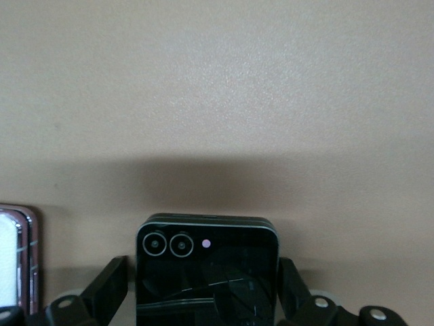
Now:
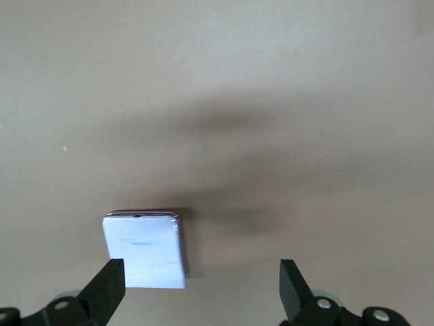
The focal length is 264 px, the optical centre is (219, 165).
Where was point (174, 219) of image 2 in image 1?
[18, 224]
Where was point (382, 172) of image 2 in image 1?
[401, 194]
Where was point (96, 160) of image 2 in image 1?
out of view
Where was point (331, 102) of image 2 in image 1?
[326, 56]
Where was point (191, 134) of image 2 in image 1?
[84, 74]
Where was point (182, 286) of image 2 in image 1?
out of view
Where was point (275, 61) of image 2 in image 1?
out of view
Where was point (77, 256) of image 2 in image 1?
out of view
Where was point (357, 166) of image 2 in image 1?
[359, 175]
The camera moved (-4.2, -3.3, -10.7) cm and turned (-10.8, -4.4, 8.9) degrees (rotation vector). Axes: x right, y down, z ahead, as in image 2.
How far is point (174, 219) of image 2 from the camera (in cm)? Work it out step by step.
In image 1: (18, 224)
Lens distortion: small
Corrected for the turn = (18, 224) rotated by (10.8, 4.4, -8.9) degrees = (61, 198)
Parallax in x = 61 − 174 = -113 px
Pixels from centre = 61 − 219 = -158 px
Depth = (focal length × move right − pixels from centre × move ahead) ÷ parallax = (264 × (-4.2) − (-158) × (-10.7)) ÷ (-113) = (-1108.8 − 1690.6) ÷ (-113) = -2799.4 ÷ (-113) = 24.8 cm
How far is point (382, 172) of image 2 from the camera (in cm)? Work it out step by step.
In image 1: (401, 194)
Lens distortion: small
Corrected for the turn = (401, 194) rotated by (10.8, 4.4, -8.9) degrees = (433, 112)
Parallax in y = 112 − 172 = -60 px
Pixels from centre = 112 − 165 = -53 px
Depth = (focal length × move down − pixels from centre × move ahead) ÷ parallax = (264 × (-3.3) − (-53) × (-10.7)) ÷ (-60) = (-871.2 − 567.1) ÷ (-60) = -1438.3 ÷ (-60) = 24.0 cm
